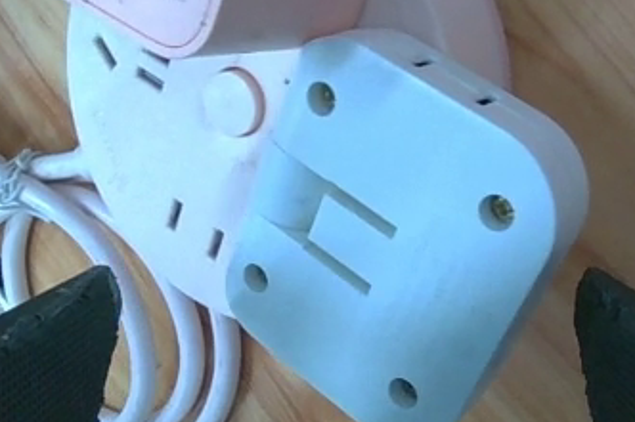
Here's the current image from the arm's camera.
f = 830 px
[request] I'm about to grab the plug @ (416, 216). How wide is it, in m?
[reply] 0.06
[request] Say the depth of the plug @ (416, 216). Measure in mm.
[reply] 135
